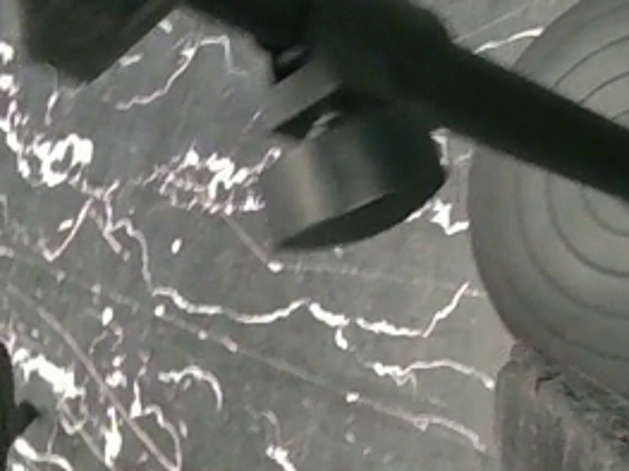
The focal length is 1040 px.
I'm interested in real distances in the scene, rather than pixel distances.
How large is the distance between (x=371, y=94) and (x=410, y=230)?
0.593 feet

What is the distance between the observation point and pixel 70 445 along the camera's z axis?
42.9cm

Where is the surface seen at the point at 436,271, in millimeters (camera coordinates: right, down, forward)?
(37, 11, 319)

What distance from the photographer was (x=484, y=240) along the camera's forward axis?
289mm

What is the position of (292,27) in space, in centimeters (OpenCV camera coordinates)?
(-0.3, -3.0, 15.0)

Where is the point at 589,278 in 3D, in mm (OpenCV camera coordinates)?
(68, 11, 260)

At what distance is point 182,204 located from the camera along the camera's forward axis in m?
0.418

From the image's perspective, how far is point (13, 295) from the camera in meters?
0.497

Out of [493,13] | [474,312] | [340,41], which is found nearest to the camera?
[340,41]

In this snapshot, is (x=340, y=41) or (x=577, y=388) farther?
(x=340, y=41)

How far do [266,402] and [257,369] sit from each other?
13mm

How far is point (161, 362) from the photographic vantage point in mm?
401

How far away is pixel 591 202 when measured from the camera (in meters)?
0.263

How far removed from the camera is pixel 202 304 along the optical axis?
0.393 meters

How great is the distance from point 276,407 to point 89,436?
109 mm

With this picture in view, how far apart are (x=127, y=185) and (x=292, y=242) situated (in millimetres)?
304

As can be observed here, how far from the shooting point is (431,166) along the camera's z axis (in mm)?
152

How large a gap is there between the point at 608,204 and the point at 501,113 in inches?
3.14

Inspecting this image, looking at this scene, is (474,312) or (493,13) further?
(493,13)

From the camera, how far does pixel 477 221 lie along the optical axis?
0.293m

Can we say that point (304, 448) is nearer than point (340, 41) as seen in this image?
No

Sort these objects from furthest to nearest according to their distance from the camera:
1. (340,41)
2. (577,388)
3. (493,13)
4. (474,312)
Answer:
(493,13) → (474,312) → (340,41) → (577,388)
